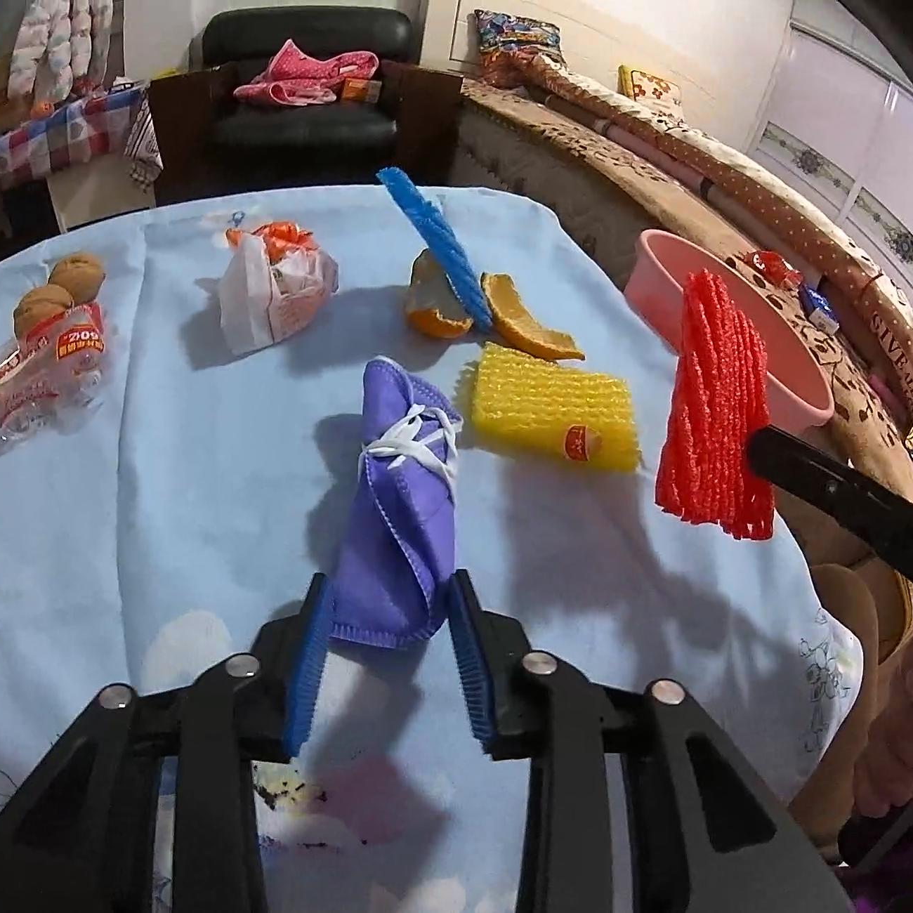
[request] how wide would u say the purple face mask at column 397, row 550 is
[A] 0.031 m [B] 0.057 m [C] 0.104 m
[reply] [A]
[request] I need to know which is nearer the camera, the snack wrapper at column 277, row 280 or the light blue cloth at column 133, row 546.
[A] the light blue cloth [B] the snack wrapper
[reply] [A]
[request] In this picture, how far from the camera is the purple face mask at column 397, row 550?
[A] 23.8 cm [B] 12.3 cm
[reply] [B]
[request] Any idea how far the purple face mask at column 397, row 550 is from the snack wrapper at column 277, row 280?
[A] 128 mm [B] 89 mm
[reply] [A]
